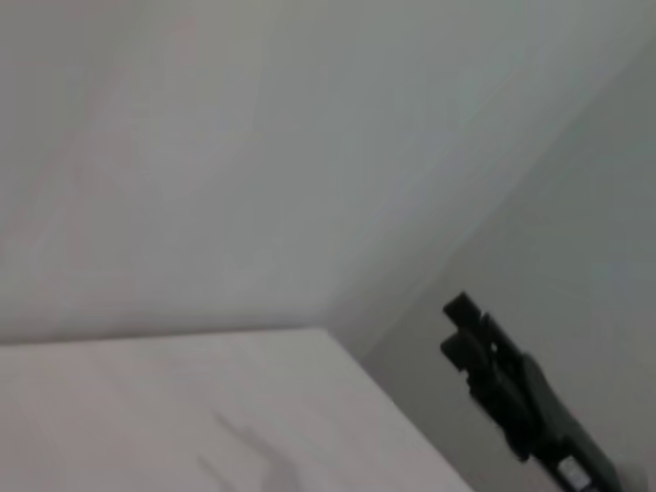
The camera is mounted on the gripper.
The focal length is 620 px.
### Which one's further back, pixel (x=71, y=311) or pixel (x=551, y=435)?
Pixel (x=71, y=311) lies farther out.

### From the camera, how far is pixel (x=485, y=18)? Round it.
0.58 meters.

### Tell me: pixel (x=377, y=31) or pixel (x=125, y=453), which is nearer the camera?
Closer: pixel (x=125, y=453)

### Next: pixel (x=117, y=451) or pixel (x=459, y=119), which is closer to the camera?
That's pixel (x=117, y=451).

